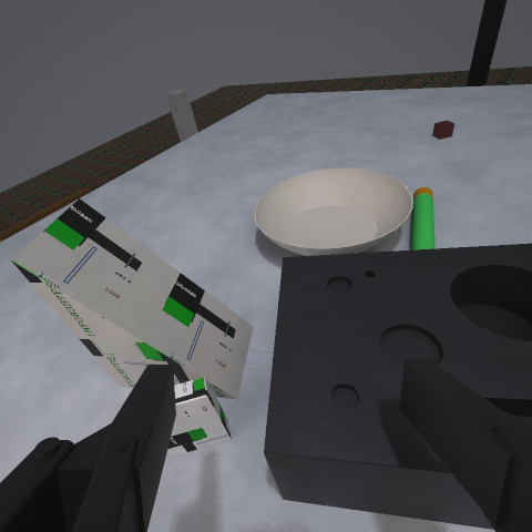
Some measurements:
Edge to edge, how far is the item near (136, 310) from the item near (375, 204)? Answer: 7.9 cm
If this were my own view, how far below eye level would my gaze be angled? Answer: 40 deg
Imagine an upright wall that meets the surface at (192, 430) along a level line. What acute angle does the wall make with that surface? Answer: 0 deg
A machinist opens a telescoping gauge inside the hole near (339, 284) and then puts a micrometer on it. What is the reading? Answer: 1.6 cm
